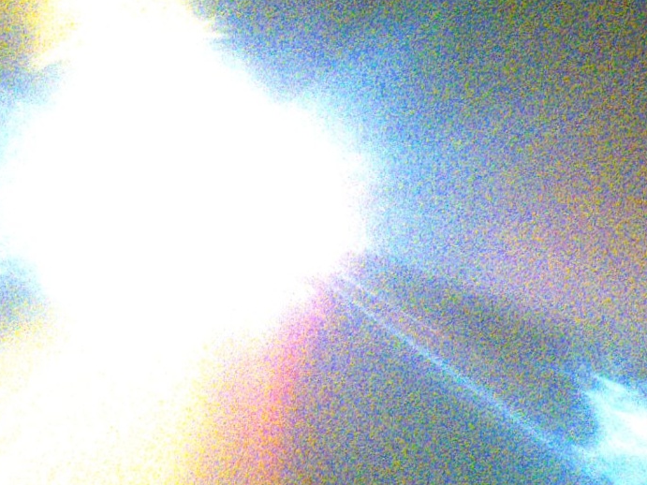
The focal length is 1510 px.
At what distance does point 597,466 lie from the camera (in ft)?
28.1

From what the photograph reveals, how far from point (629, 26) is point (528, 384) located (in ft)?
12.4

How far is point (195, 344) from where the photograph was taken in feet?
87.2

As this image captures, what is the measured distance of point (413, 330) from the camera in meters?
16.5

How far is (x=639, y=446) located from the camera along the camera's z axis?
8.84 metres

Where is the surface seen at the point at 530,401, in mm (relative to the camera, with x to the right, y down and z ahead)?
(1460, 1071, 10855)

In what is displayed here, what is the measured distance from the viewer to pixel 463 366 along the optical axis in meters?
13.1

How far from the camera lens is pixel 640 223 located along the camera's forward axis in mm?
14113

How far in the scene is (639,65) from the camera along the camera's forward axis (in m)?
14.1

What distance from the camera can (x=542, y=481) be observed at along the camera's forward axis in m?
7.88

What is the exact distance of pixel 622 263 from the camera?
14.2 meters

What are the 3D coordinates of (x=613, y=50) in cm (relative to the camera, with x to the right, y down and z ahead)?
(279, -176, 1466)

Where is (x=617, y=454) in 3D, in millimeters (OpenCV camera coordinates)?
(1720, 1182, 9021)
